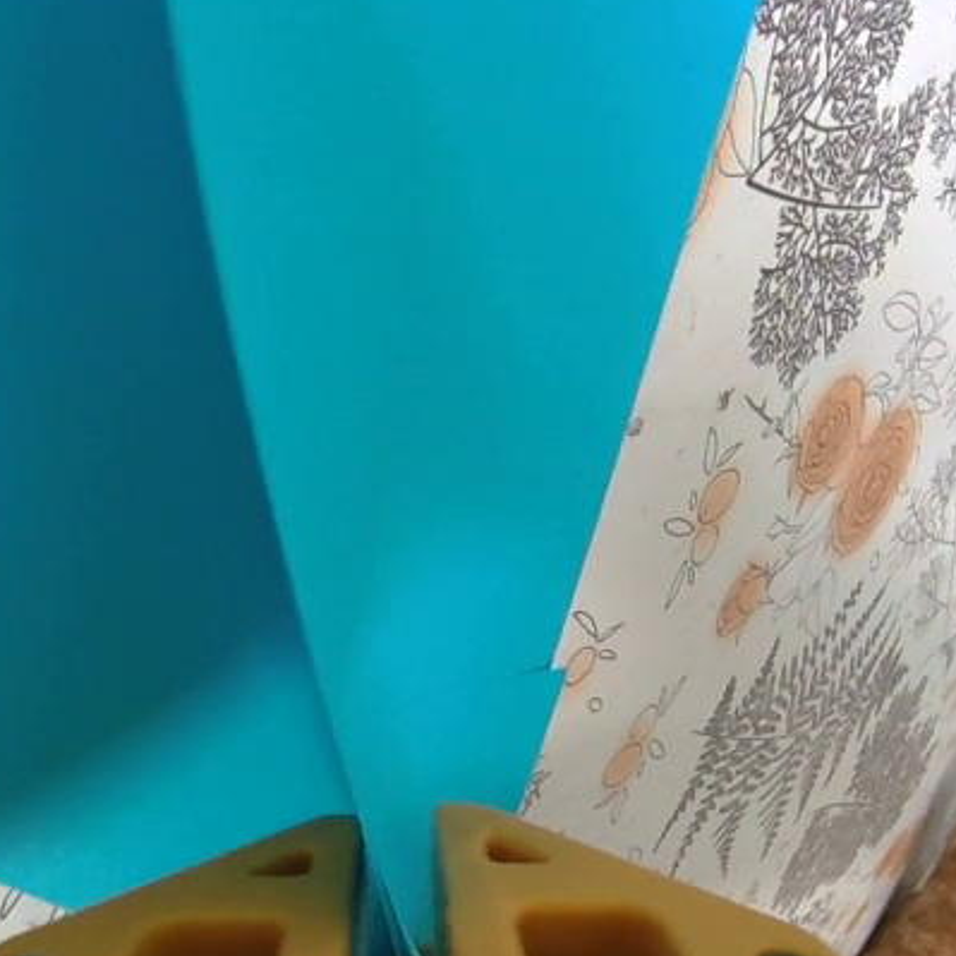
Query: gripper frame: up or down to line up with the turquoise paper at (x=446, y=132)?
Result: up
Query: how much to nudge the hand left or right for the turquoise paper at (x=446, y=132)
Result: 0.5 cm right
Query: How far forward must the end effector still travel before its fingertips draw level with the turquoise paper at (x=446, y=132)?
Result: 3.4 cm
